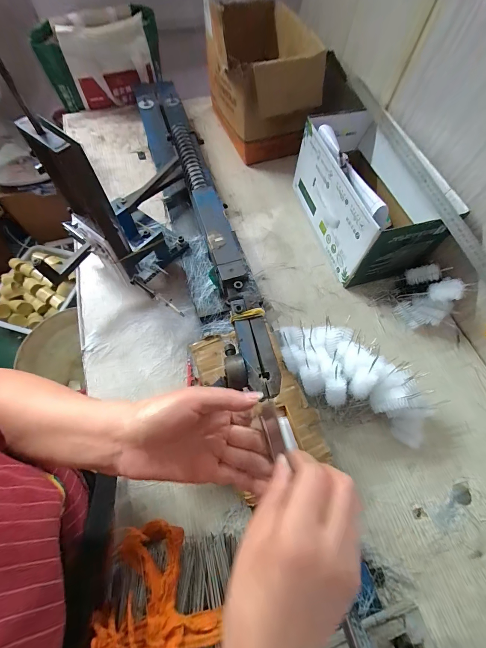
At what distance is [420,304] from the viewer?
18.31 inches

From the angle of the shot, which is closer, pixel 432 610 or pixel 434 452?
pixel 432 610

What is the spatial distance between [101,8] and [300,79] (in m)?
0.67

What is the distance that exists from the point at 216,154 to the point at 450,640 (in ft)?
2.92

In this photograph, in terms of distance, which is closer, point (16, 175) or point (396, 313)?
point (396, 313)

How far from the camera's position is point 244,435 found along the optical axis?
27.5cm

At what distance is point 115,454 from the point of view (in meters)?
0.23

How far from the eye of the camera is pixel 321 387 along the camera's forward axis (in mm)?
365

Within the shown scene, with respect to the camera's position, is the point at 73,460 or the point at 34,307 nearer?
the point at 73,460

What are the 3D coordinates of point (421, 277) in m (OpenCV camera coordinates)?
(0.284, -0.074, 0.453)

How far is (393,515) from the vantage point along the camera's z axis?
362 millimetres

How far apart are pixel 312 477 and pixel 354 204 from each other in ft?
1.26

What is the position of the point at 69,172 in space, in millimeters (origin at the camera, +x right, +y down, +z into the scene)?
(-187, -163, 307)

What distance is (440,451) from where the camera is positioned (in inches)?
15.56

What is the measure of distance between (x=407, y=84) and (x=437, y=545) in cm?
68.1

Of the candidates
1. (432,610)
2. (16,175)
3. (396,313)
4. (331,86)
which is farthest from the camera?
(16,175)

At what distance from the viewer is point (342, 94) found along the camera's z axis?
56.3 cm

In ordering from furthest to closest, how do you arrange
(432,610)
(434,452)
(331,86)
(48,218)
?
(48,218) > (331,86) > (434,452) > (432,610)

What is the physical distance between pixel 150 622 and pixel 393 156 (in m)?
0.71

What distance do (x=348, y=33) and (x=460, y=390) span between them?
0.69 meters

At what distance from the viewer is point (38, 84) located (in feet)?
2.50

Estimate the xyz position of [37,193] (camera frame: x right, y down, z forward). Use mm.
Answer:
(-849, -538, 1174)

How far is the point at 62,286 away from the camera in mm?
1181
